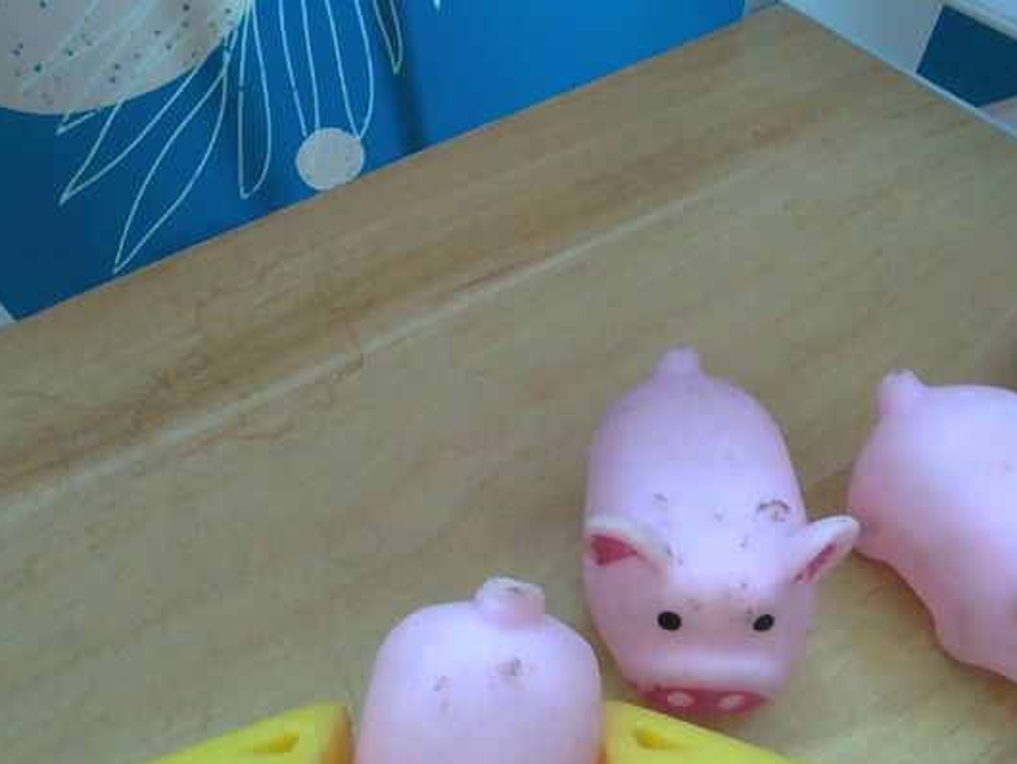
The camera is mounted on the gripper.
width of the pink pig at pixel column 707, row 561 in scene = 4.0 cm
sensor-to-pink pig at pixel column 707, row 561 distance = 9.2 cm
